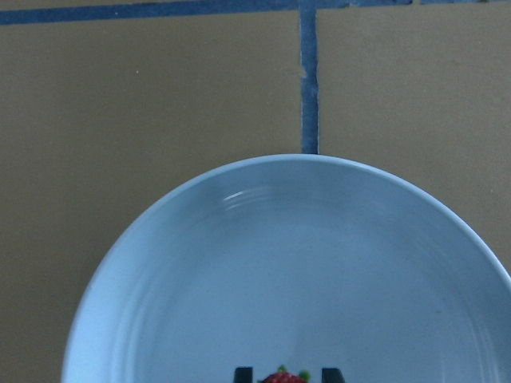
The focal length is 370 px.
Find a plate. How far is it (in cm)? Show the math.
Position in the image: (309, 262)
Endpoints: (286, 155), (286, 365)
Span in the image = 365 - 155 = 210 px
True span ≈ 10.0 cm
Distance from the camera = focal length × true span / span in the image = 370 × 10.0 / 210 = 17.6 cm
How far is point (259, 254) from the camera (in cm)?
18.5
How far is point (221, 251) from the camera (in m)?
0.185
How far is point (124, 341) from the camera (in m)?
0.172
